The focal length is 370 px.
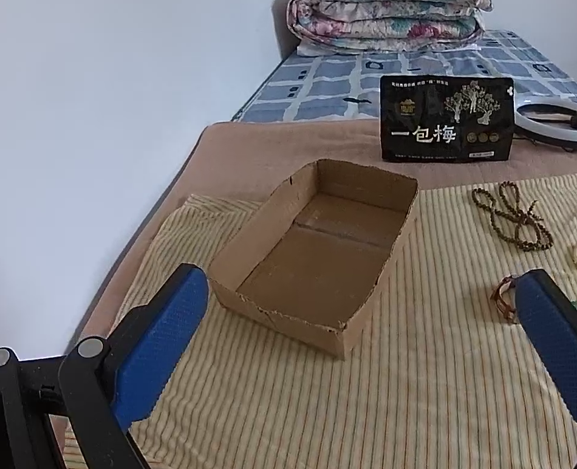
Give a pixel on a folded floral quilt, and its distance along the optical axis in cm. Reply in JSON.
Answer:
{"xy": [387, 8], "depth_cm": 108.7}

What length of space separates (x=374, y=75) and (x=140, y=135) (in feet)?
2.376

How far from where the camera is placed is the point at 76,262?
1.534 ft

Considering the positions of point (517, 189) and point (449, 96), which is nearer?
point (517, 189)

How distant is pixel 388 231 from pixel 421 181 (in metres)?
0.138

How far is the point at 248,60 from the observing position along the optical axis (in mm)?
998

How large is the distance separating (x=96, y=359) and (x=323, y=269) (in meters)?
0.392

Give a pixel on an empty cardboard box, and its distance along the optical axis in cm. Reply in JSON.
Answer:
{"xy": [317, 251], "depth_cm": 48.4}

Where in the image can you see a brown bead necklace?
(509, 215)

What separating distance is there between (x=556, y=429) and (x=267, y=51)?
4.053ft

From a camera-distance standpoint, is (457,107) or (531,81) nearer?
(457,107)

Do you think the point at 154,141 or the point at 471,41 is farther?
the point at 471,41

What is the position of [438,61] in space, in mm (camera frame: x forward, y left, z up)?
(1060, -482, 560)

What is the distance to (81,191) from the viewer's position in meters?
0.471

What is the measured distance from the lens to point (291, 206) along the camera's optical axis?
0.525m

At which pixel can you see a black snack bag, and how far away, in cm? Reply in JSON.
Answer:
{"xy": [446, 127], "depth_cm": 56.5}

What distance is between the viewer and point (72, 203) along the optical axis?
45.5cm

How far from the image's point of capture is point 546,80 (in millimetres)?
852

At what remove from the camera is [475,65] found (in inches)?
39.35

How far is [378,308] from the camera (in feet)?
1.338

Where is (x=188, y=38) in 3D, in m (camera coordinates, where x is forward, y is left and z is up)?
(0.682, 0.223, 0.389)
